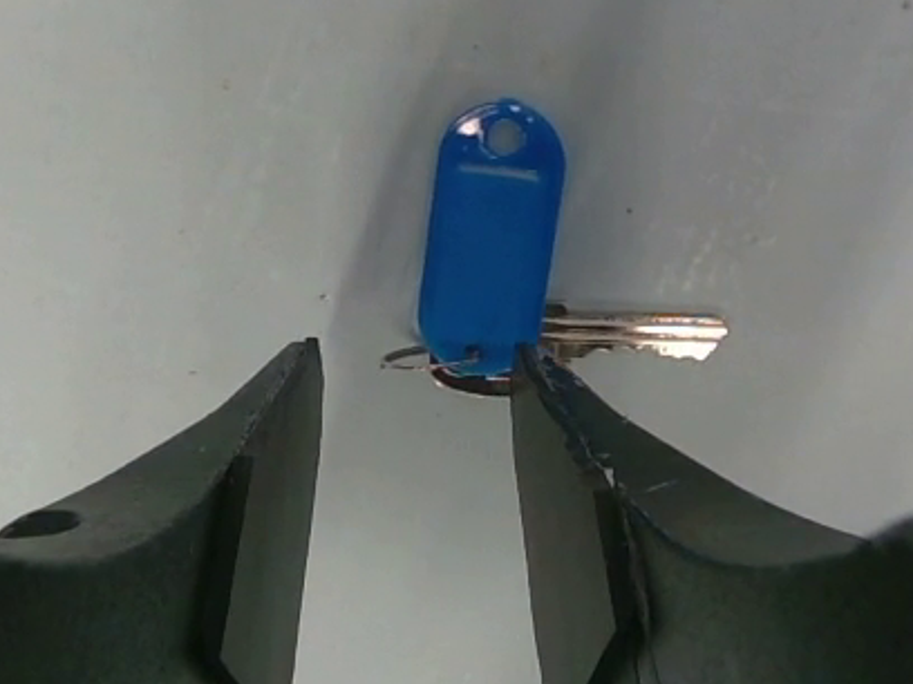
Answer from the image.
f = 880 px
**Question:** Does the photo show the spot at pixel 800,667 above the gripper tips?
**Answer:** No.

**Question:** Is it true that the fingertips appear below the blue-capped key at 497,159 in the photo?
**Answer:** Yes.

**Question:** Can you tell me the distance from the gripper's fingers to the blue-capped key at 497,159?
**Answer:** From the fingertips, the distance to the blue-capped key at 497,159 comes to 1.5 inches.

